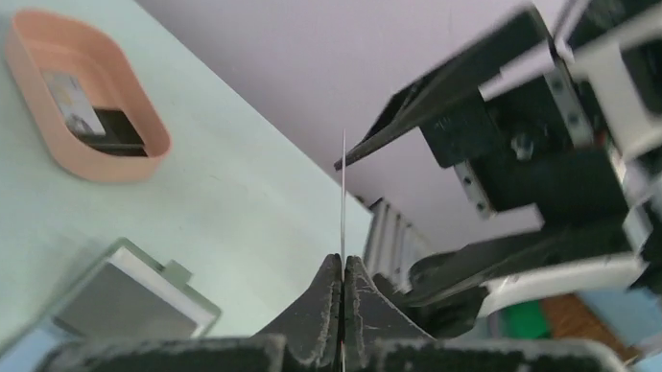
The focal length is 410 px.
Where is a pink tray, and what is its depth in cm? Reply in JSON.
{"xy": [93, 163], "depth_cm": 35.8}
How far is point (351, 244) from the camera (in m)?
0.626
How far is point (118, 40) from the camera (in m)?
0.529
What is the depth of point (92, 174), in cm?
36.8
